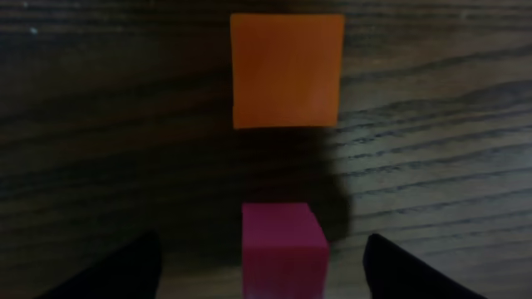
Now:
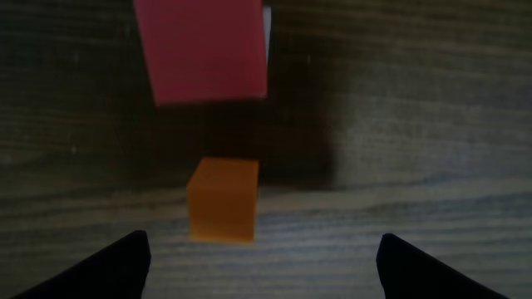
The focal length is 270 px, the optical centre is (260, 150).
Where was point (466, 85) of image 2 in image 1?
out of view
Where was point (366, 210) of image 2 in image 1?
[462, 100]
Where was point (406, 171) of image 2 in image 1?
[518, 31]
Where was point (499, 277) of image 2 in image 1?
out of view
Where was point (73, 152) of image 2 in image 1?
[34, 37]
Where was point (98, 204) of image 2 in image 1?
[78, 126]
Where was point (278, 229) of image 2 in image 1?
[344, 142]
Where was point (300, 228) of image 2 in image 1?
[374, 137]
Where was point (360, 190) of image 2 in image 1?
[454, 68]
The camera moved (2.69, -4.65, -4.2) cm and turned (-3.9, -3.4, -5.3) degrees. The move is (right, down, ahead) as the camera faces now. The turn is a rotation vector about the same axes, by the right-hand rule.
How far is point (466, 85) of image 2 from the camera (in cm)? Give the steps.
Match in image 1: out of view, so can't triangulate
Depth by eye ≈ 10.9 cm
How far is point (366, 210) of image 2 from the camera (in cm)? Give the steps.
Match in image 1: (462, 100)
Lens distortion: small
Without the rotation = (462, 100) rotated by (3.9, 3.4, 5.3) degrees = (496, 99)
Shift in x = 496 - 366 = 130 px
Pixels from centre = 496 - 260 = 236 px
Depth = (focal length × move right - pixels from centre × move ahead) / shift = (270 × 2.69 - 236 × (-4.2)) / 130 = (726.3 - (-991.2)) / 130 = 1717.5 / 130 = 13.2 cm
